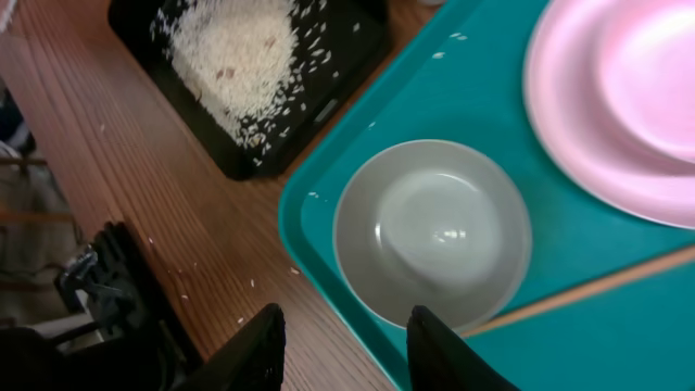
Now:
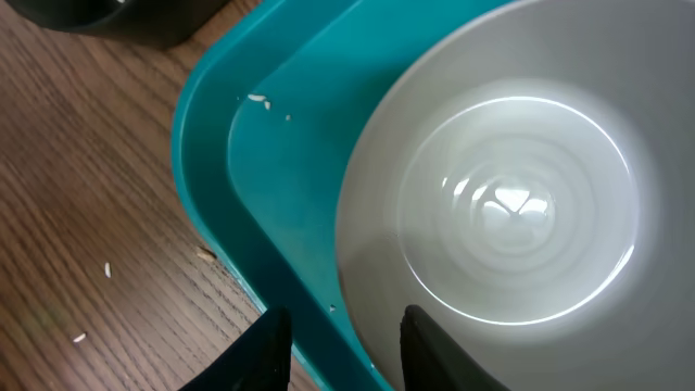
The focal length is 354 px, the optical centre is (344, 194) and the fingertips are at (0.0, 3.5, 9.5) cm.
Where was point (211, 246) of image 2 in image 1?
[297, 265]
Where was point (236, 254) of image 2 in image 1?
[307, 266]
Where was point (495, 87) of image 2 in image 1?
[415, 173]
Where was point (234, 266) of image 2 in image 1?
[309, 274]
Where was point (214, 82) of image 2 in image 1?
[293, 190]
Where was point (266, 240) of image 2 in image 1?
[323, 262]
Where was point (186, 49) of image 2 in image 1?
[282, 176]
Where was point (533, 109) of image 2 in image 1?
[437, 180]
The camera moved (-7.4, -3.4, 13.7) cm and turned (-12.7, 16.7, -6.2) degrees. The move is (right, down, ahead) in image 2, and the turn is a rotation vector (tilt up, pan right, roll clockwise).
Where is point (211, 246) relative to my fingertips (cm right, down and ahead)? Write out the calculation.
Same point in image 1: (297, 265)
Lens distortion: small
With the camera's turn undone = (297, 265) rotated by (12.7, -16.7, 6.2) degrees = (182, 176)
Parallax in y = 176 - 246 = -70 px
Pixels from centre = 176 - 194 = -18 px
Depth = (focal length * move down - pixels from centre * move ahead) / parallax = (354 * (-3.4) - (-18) * 13.7) / (-70) = (-1203.6 - (-246.6)) / (-70) = -957 / (-70) = 13.7 cm
Right of the camera = (x - centre x) * depth / focal length = (211 - 344) * 13.7 / 354 = -5.1 cm
Down from the camera = (y - centre y) * depth / focal length = (246 - 194) * 13.7 / 354 = 2.0 cm
Offset = (right, down, depth) - fingertips = (-5.1, 2.0, 13.7) - (0.0, 3.5, 9.5) = (-5.1, -1.5, 4.2) cm
Is that point where the fingertips would close? no
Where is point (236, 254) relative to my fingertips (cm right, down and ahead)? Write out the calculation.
Same point in image 1: (307, 266)
Lens distortion: small
With the camera's turn undone = (307, 266) rotated by (12.7, -16.7, 6.2) degrees = (194, 178)
Parallax in y = 178 - 254 = -76 px
Pixels from centre = 178 - 194 = -16 px
Depth = (focal length * move down - pixels from centre * move ahead) / parallax = (354 * (-3.4) - (-16) * 13.7) / (-76) = (-1203.6 - (-219.2)) / (-76) = -984.4 / (-76) = 13.0 cm
Right of the camera = (x - centre x) * depth / focal length = (236 - 344) * 13.0 / 354 = -4.0 cm
Down from the camera = (y - centre y) * depth / focal length = (254 - 194) * 13.0 / 354 = 2.2 cm
Offset = (right, down, depth) - fingertips = (-4.0, 2.2, 13.0) - (0.0, 3.5, 9.5) = (-4.0, -1.3, 3.5) cm
Is that point where the fingertips would close? no
